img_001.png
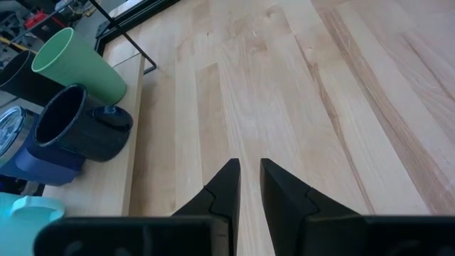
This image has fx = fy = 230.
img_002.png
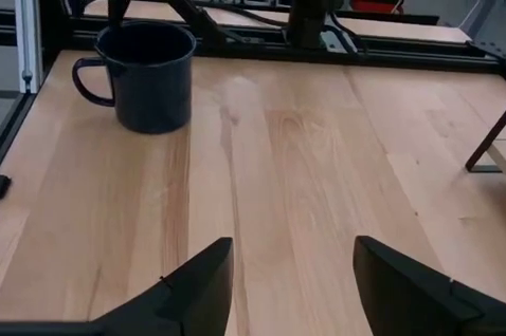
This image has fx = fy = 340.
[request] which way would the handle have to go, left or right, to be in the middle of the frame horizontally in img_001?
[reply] right
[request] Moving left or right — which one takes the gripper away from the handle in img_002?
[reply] right
